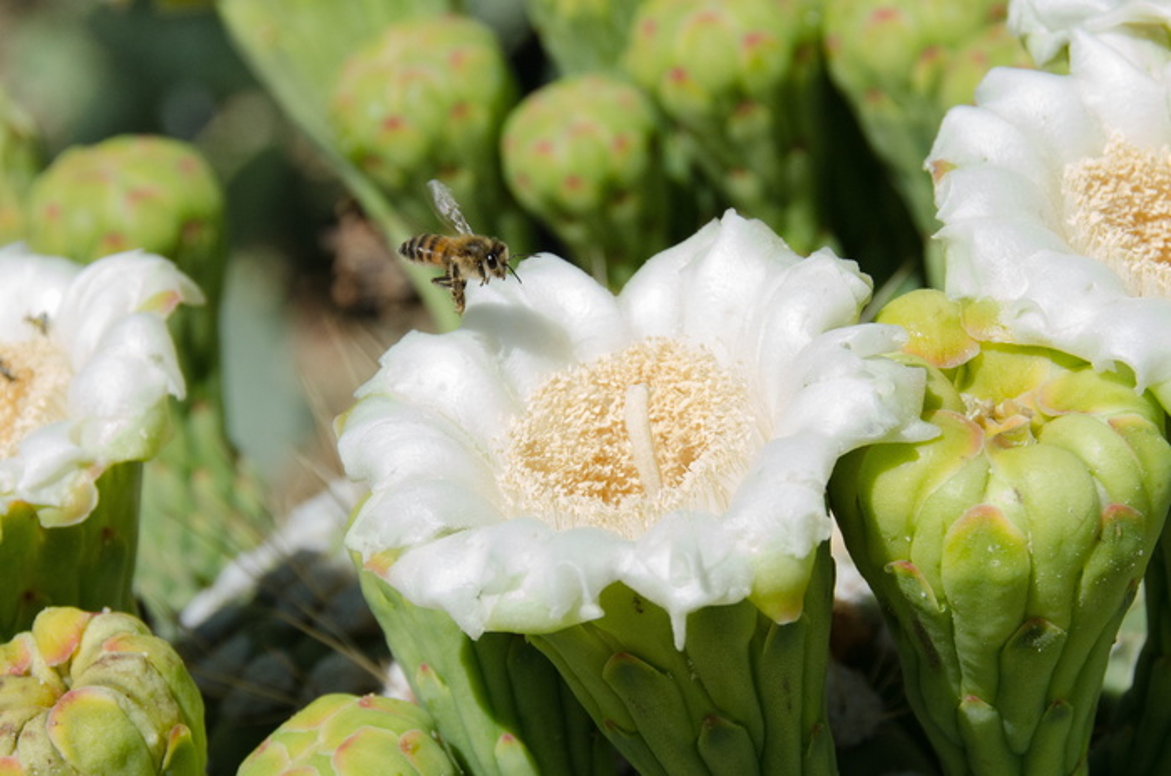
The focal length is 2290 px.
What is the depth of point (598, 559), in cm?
22.7
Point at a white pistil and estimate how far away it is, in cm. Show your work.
Position in the image: (643, 437)
Edge pixels: (633, 385), (653, 497)
Apparent size = sqrt((653 - 633)^2 + (497 - 385)^2) = 114 px
Physical size ≈ 1.3 cm
Depth = focal length * physical size / apparent size = 2290 * 1.3 / 114 = 26.1 cm
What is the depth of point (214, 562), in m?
0.387
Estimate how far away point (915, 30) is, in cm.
32.8
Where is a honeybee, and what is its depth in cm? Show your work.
Position in the image: (457, 250)
Edge pixels: (427, 183), (485, 281)
Apparent size = sqrt((485 - 427)^2 + (281 - 183)^2) = 114 px
Physical size ≈ 1.4 cm
Depth = focal length * physical size / apparent size = 2290 * 1.4 / 114 = 28.1 cm
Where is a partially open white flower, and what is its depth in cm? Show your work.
Position in the image: (624, 433)
Edge pixels: (353, 524), (900, 338)
Apparent size = sqrt((900 - 353)^2 + (524 - 338)^2) = 578 px
Physical size ≈ 6.4 cm
Depth = focal length * physical size / apparent size = 2290 * 6.4 / 578 = 25.4 cm
